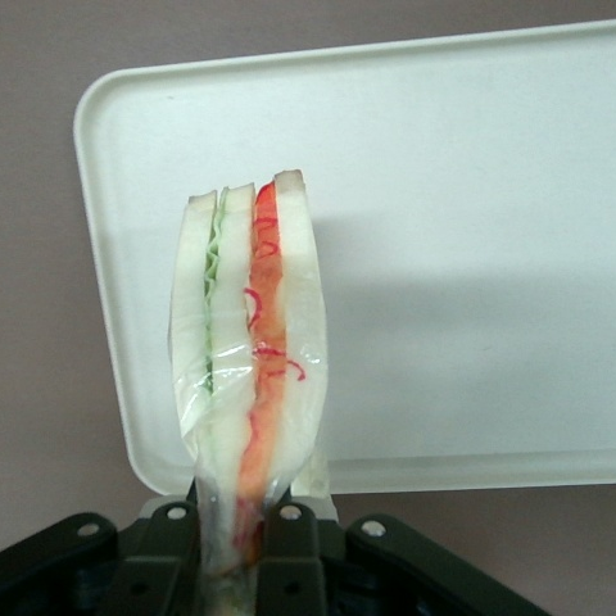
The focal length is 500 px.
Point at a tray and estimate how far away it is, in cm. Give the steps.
Location: (488, 257)
Opposite edges: (382, 45), (399, 490)
Span in the image = sqrt((399 - 382)^2 + (490 - 45)^2) = 445 px
Actual span ≈ 27.1 cm
Distance = focal length * actual span / span in the image = 500 * 27.1 / 445 = 30.4 cm
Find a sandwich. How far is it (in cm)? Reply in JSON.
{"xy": [247, 347], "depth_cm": 13.6}
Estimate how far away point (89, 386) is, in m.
0.330
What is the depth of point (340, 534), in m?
0.115
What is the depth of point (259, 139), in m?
0.284
